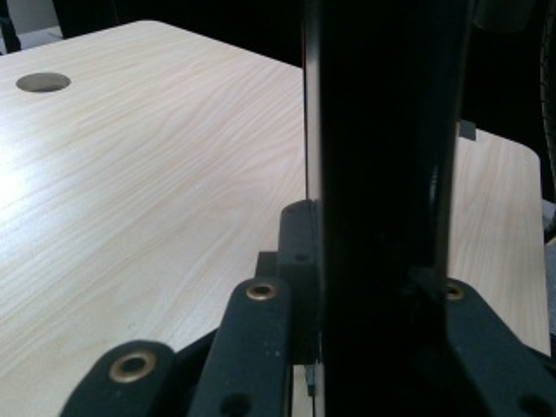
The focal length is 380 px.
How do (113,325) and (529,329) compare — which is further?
(529,329)

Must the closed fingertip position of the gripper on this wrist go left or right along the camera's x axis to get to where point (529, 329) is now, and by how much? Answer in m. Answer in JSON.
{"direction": "right", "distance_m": 0.155}

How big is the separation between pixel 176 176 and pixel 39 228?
106mm

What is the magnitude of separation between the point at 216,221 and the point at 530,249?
262mm

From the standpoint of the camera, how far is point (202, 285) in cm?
24.6

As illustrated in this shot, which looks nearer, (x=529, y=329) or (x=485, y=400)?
(x=485, y=400)

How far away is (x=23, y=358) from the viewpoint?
0.656 feet

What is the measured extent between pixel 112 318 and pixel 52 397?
46mm

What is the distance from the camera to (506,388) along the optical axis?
52 mm

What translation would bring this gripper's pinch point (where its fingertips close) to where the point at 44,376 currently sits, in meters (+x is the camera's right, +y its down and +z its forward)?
(-0.133, 0.077, 0.082)

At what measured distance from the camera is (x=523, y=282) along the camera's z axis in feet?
0.91

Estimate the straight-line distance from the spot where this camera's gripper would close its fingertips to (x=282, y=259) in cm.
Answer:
2.7

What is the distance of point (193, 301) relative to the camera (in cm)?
23.6

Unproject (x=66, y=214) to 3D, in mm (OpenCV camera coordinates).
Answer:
(-152, 4, 278)

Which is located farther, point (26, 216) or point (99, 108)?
point (99, 108)

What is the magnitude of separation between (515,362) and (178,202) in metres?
0.27

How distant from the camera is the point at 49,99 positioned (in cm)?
39.2

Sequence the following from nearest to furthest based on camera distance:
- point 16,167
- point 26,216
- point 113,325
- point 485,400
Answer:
point 485,400 → point 113,325 → point 26,216 → point 16,167

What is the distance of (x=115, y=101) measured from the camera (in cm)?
40.5

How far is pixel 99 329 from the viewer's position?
0.22 meters

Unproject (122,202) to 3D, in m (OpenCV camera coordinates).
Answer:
(-0.118, -0.005, 0.294)

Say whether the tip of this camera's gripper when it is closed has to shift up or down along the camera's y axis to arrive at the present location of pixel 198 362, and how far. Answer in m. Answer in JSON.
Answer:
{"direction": "down", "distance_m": 0.022}

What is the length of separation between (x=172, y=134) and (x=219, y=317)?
209 millimetres

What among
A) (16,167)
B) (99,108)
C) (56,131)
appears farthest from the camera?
(99,108)

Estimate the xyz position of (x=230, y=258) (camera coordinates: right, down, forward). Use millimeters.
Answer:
(-33, 35, 265)

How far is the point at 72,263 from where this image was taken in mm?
247

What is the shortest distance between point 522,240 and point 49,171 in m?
0.40
